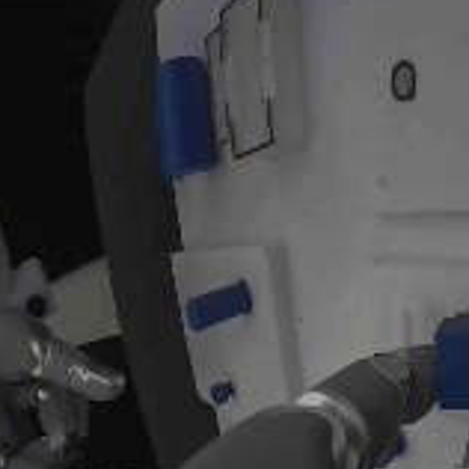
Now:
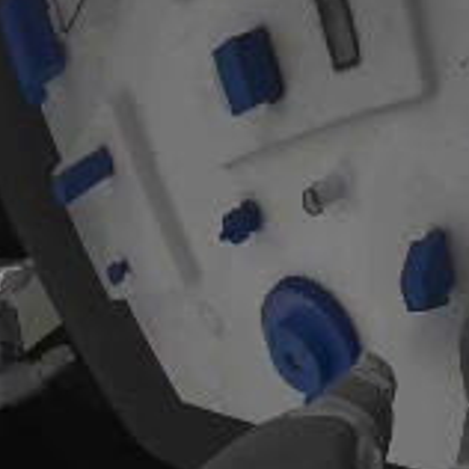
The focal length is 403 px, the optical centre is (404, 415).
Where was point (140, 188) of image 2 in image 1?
[277, 346]
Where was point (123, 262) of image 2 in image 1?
[229, 385]
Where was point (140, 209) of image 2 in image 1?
[269, 364]
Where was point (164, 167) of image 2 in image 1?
[306, 340]
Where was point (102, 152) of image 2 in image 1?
[241, 288]
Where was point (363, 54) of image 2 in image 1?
out of view
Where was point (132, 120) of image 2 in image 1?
[283, 278]
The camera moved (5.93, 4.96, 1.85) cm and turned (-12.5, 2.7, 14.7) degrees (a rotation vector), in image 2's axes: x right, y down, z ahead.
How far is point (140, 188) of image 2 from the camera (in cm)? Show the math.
Match in image 1: (277, 346)
Lens distortion: too large to triangulate
Estimated depth ≈ 19.1 cm
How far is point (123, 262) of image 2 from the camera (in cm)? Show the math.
Match in image 1: (229, 385)
Lens distortion: too large to triangulate
Estimated depth ≈ 24.3 cm
